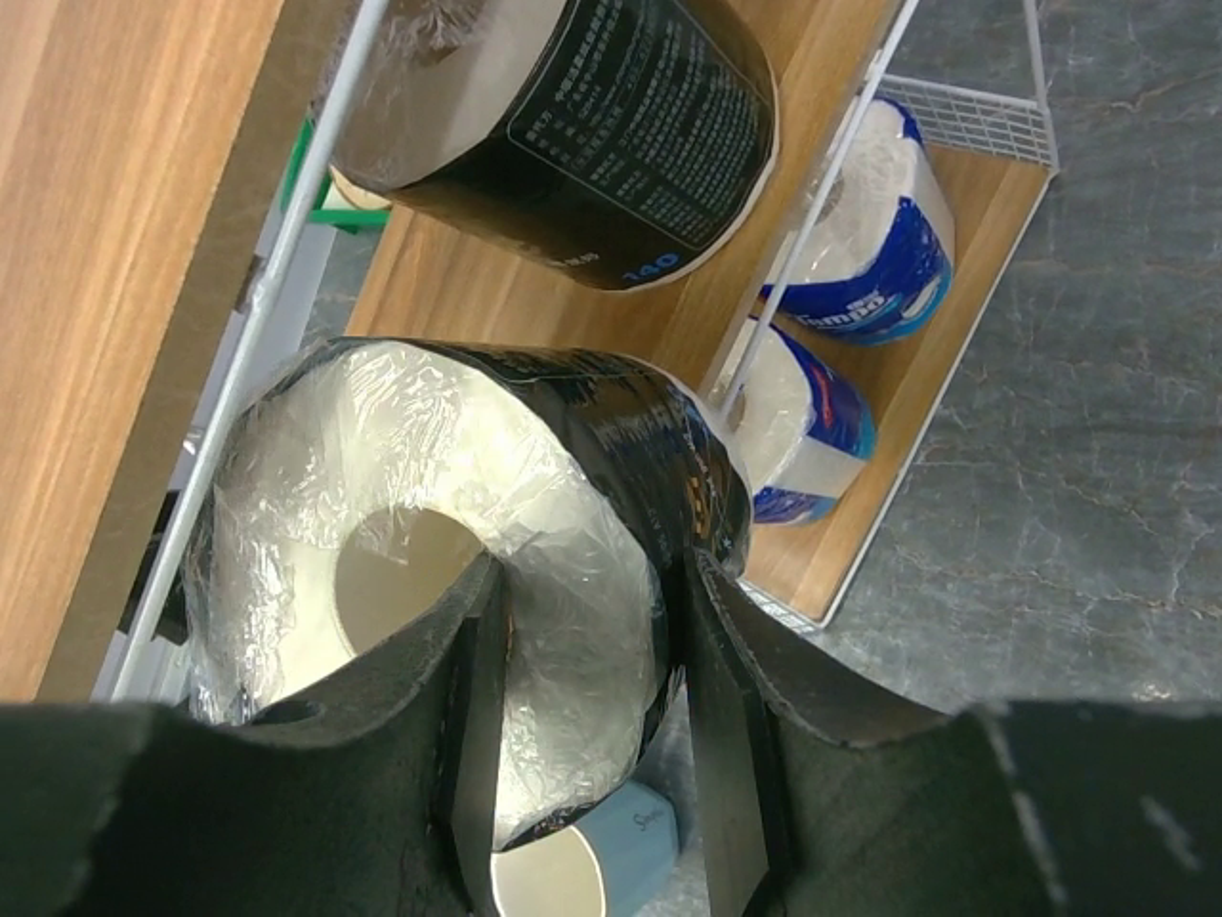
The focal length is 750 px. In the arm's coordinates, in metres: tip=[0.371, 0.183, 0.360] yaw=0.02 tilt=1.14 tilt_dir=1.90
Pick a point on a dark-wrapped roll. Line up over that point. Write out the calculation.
Dark-wrapped roll: at (440, 516)
Where the gripper would land: (597, 564)
Error right in the picture ≈ -0.015 m
Error up in the picture ≈ 0.008 m
Picture right, in the arm's axes = (cos(yaw), sin(yaw)) = (cos(0.02), sin(0.02)) = (1.000, 0.020)
Picture up, in the arm's axes = (-sin(yaw), cos(yaw)) = (-0.020, 1.000)
Move = error right × picture right + error up × picture up = -0.015 × (1.000, 0.020) + 0.008 × (-0.020, 1.000) = (-0.015, 0.008) m
New position = tip + move = (0.371, 0.183) + (-0.015, 0.008) = (0.356, 0.191) m
Length of the move = √((-0.015)² + 0.008²) = 0.017 m
Lined up to begin with (within 0.02 m)? 0.017 < 0.02, so yes
